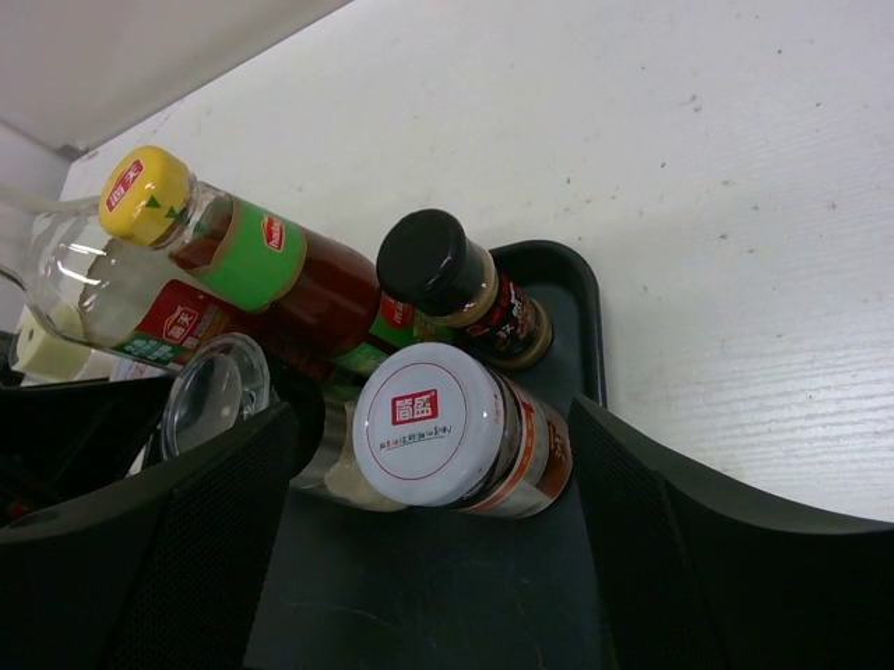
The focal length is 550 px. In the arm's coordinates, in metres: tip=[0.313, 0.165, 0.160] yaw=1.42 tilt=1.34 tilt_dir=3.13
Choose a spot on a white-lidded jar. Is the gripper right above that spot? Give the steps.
White-lidded jar: pixel (449, 433)
Where the gripper would land: (595, 486)
Gap right in the picture ~ -0.021 m
Gap up in the picture ~ 0.007 m
Picture right, in the arm's axes = (cos(yaw), sin(yaw)) = (cos(1.42), sin(1.42)) = (0.150, 0.989)
Picture up, in the arm's axes = (-sin(yaw), cos(yaw)) = (-0.989, 0.150)
Move = gap right * picture right + gap up * picture up = -0.021 * (0.150, 0.989) + 0.007 * (-0.989, 0.150) = (-0.010, -0.020) m
Target = tip + move = (0.313, 0.165) + (-0.010, -0.020) = (0.303, 0.145) m
Length of the move = sqrt((-0.010)**2 + (-0.020)**2) = 0.022 m
Lined up (within 0.02 m)? 0.022 >= 0.02, so no
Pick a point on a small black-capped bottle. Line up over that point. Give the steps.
Small black-capped bottle: pixel (433, 268)
Where the gripper would land: (595, 486)
Gap right in the picture ~ -0.021 m
Gap up in the picture ~ 0.069 m
Picture right, in the arm's axes = (cos(yaw), sin(yaw)) = (cos(1.42), sin(1.42)) = (0.150, 0.989)
Picture up, in the arm's axes = (-sin(yaw), cos(yaw)) = (-0.989, 0.150)
Move = gap right * picture right + gap up * picture up = -0.021 * (0.150, 0.989) + 0.069 * (-0.989, 0.150) = (-0.071, -0.010) m
Target = tip + move = (0.313, 0.165) + (-0.071, -0.010) = (0.242, 0.155) m
Length of the move = sqrt((-0.071)**2 + (-0.010)**2) = 0.072 m
Lined up before moving (within 0.02 m)? 0.072 >= 0.02, so no
